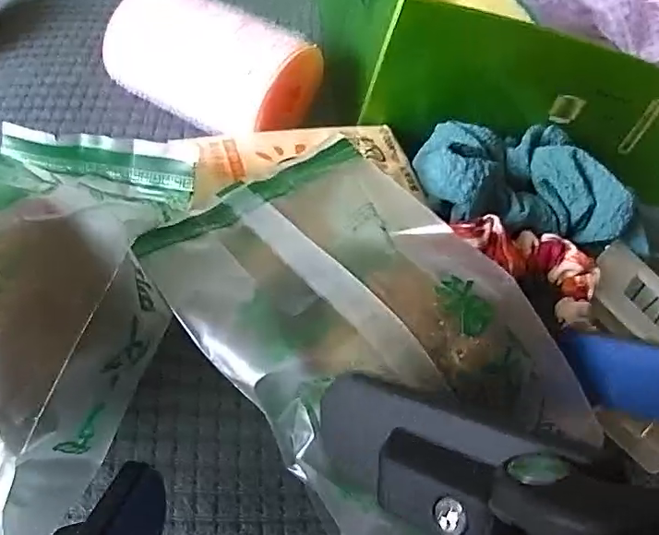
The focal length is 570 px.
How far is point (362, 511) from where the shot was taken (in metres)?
0.11

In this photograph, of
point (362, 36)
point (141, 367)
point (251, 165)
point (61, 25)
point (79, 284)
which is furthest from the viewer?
point (61, 25)

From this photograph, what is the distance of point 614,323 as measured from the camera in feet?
0.50

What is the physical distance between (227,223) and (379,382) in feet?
0.19

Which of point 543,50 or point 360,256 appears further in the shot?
point 543,50

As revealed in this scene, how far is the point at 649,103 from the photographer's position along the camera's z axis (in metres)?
0.18

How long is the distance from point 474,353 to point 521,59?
10.5 centimetres

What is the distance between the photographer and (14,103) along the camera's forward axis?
0.19 m

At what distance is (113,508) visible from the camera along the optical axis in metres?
0.09

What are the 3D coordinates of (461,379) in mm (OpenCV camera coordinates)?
(26, 22, 108)

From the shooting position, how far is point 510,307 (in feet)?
0.39

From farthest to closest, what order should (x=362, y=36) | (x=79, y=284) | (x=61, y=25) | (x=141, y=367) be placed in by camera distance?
1. (x=61, y=25)
2. (x=362, y=36)
3. (x=141, y=367)
4. (x=79, y=284)

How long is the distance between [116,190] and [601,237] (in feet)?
0.46

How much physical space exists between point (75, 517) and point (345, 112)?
0.511 ft

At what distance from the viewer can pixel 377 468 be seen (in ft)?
0.29

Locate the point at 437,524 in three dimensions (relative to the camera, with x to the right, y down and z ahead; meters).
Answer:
(0.014, 0.034, 0.069)

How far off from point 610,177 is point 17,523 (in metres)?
0.18

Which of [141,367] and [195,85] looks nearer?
[141,367]

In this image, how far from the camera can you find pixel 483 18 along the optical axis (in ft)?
0.50

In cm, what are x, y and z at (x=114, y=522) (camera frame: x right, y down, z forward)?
(-3.6, 4.1, 8.3)

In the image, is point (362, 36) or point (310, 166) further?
point (362, 36)

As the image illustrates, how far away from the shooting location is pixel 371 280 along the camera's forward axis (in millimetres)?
115

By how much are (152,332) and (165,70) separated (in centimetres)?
9.4
